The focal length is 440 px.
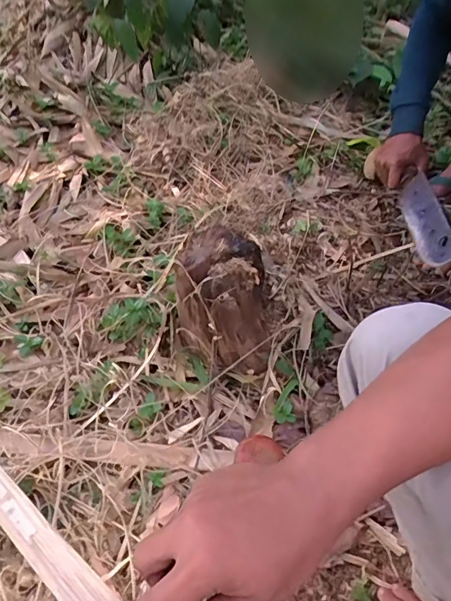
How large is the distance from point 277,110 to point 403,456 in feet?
3.362

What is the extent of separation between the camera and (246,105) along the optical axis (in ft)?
3.765

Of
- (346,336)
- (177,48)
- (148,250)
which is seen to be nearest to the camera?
(346,336)

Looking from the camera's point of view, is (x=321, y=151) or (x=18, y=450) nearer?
(x=18, y=450)

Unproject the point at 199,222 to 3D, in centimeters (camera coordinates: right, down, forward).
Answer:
(-6.0, -18.0, 100.7)

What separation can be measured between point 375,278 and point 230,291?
0.372 m

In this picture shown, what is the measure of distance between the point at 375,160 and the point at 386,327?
22.99 inches

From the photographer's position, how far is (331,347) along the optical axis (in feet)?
2.482

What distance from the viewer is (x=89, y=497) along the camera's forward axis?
0.693 m

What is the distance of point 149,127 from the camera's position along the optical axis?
3.759 ft

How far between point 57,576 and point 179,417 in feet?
1.520

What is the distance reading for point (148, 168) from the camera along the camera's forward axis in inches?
45.05

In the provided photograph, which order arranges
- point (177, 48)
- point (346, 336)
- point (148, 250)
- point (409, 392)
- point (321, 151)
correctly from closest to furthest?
1. point (409, 392)
2. point (346, 336)
3. point (148, 250)
4. point (321, 151)
5. point (177, 48)

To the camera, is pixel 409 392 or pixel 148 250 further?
pixel 148 250

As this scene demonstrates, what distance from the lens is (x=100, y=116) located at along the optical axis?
1322mm

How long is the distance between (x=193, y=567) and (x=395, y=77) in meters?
1.309

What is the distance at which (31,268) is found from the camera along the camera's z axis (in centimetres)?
97.9

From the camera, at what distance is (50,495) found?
693mm

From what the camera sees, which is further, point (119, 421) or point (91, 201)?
point (91, 201)

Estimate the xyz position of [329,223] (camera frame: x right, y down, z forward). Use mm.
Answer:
(231, -171, 970)

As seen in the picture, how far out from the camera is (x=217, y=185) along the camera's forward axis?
1088 millimetres

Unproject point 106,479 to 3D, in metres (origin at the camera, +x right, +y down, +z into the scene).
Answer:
(-0.189, 0.283, 0.693)

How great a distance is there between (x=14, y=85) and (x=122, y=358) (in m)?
1.142
